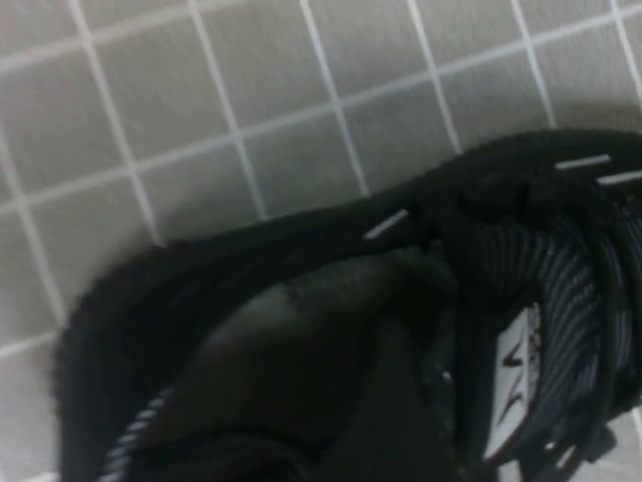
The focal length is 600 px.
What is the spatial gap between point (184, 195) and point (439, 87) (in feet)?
0.341

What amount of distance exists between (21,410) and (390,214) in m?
0.145

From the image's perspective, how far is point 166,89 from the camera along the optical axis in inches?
8.57

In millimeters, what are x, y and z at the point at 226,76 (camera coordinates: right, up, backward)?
(-31, 62, -220)

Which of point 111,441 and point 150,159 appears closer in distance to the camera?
point 111,441

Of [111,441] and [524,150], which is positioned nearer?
[111,441]

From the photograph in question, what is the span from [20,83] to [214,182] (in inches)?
2.92

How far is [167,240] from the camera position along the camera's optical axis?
21.8 cm

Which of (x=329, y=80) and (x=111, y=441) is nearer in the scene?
(x=111, y=441)

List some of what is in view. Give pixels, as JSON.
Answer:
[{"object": "shoe", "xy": [502, 261]}]

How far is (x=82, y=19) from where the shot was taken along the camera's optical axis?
215 mm

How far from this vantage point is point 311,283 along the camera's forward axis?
22.5cm

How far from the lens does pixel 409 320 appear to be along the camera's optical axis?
0.224 metres

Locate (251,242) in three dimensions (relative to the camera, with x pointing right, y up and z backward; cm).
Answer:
(-2.1, 0.2, -20.5)

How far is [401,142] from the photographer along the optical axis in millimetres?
228

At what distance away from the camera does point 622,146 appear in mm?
215

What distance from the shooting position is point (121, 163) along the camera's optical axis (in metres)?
0.216

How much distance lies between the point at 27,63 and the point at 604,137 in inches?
8.05
